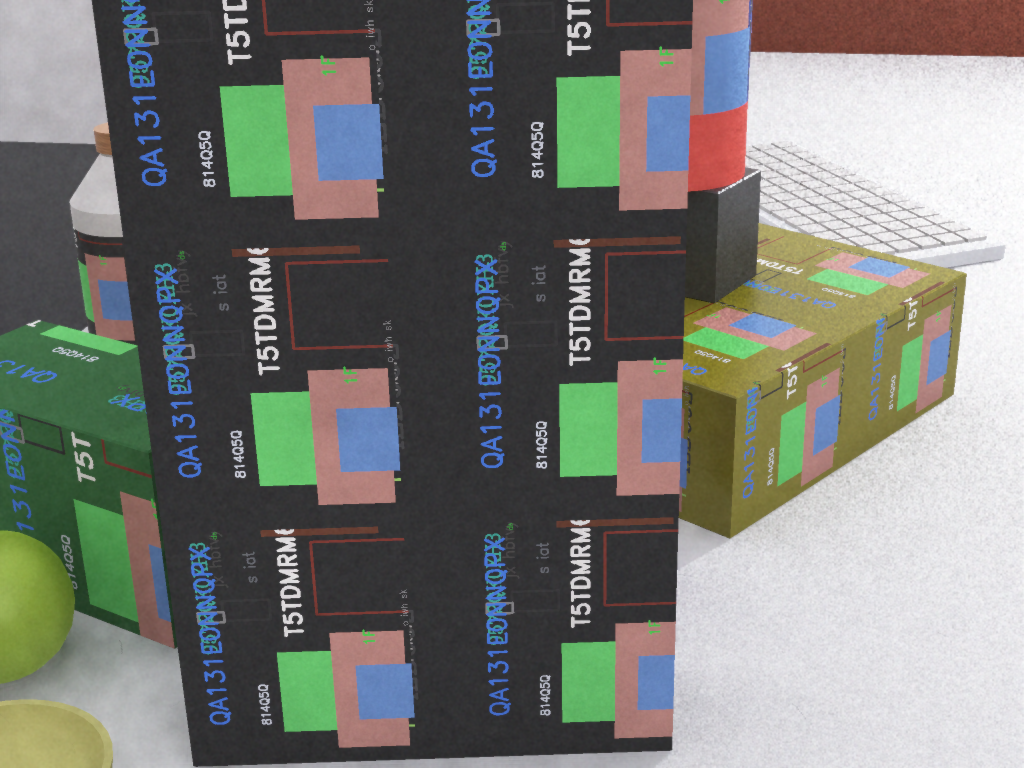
Which is the more faraway one, pixel column 804, row 203 or pixel column 812, row 141? Pixel column 812, row 141.
how much further back is pixel column 972, row 300 compared to pixel column 599, row 450 About 48.1 centimetres.
Compute the depth of pixel column 541, row 85 in camera coordinates. About 47.6 centimetres.
Say the depth of pixel column 134, row 587. About 65.3 centimetres.
Tell me the distance from the camera to pixel column 878, row 371. About 79.6 centimetres.
